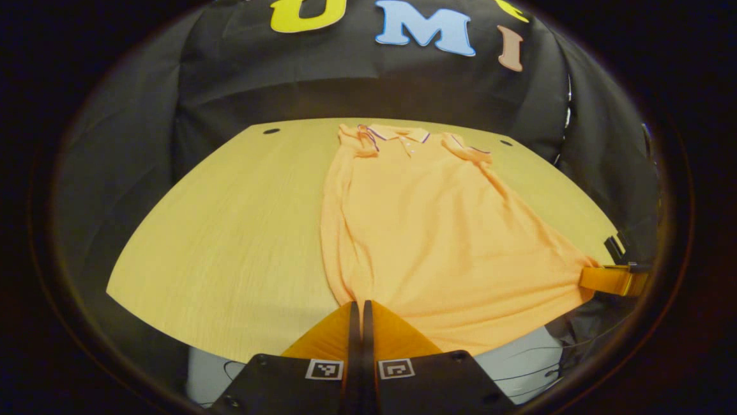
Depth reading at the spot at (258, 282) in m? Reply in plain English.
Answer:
Approximately 0.173 metres.
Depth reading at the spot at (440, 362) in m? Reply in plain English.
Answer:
Approximately 0.060 metres.
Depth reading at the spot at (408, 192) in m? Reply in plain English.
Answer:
Approximately 0.309 metres.
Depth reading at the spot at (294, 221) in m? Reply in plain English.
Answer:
Approximately 0.249 metres.
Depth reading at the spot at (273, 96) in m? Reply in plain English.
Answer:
Approximately 0.630 metres.
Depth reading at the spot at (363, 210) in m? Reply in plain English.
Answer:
Approximately 0.273 metres.
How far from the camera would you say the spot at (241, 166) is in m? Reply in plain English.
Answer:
The spot at (241, 166) sits about 0.375 metres away.
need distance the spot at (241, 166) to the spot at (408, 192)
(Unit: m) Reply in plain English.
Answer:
roughly 0.350 metres
